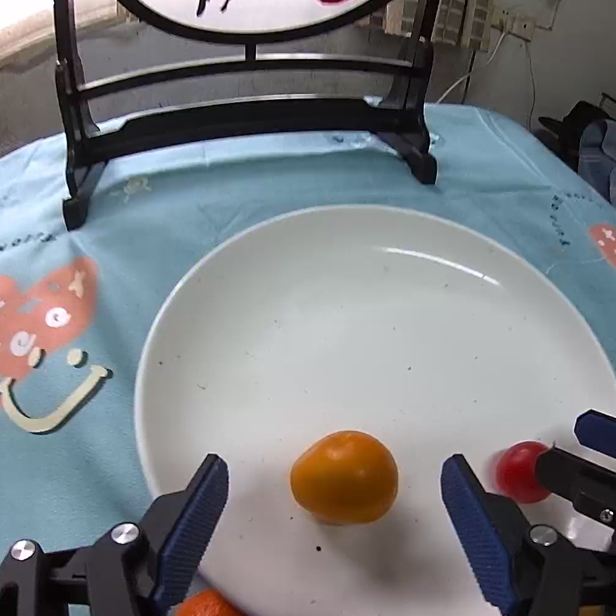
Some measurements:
Guess how far the white plate at (399, 327) is from the lens.
a. 12 cm
b. 41 cm
c. 22 cm
d. 6 cm
-> c
Using depth, how far is the orange-yellow fruit at (344, 480) from the white plate at (399, 327)?
a. 11 cm
b. 7 cm
-> a
How much is the width of the orange-yellow fruit at (344, 480)?
a. 4 cm
b. 2 cm
c. 3 cm
-> a
How far off is the orange-yellow fruit at (344, 480) from whoever took this picture?
a. 6 cm
b. 3 cm
c. 13 cm
-> c
